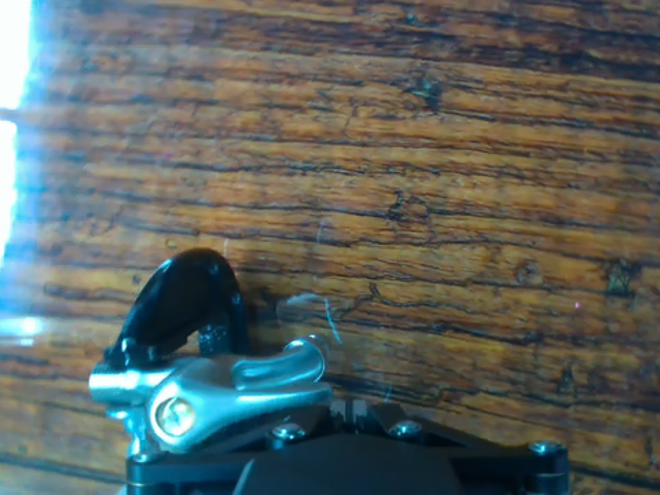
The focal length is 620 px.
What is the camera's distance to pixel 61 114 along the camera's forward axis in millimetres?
411

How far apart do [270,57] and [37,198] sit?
177 mm

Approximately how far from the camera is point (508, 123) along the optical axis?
400mm

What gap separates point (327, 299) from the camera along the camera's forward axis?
41.5 centimetres

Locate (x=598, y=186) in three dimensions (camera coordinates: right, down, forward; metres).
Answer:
(0.177, -0.040, 0.401)

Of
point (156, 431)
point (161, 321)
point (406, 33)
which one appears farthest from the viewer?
point (406, 33)

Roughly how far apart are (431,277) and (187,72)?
0.207 metres

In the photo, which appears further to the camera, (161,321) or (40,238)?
(40,238)

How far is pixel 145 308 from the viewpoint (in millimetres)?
294

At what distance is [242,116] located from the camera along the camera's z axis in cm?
40.6

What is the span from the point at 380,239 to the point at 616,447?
0.215 metres

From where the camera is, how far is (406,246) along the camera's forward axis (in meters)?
0.410

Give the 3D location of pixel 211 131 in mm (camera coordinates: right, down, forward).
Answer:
(-77, -76, 408)

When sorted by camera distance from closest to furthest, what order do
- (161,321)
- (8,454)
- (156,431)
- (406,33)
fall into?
(156,431)
(161,321)
(406,33)
(8,454)

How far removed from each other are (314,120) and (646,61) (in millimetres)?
218

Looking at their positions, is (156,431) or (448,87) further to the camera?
(448,87)

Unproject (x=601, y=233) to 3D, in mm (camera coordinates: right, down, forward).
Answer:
(180, -10, 404)

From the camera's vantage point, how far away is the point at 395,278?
412 millimetres

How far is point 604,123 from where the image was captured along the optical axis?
397 mm

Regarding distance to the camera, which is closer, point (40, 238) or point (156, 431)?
point (156, 431)

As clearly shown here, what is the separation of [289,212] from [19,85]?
0.190 metres

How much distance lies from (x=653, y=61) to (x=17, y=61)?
0.409 metres

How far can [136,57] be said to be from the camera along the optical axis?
406 millimetres
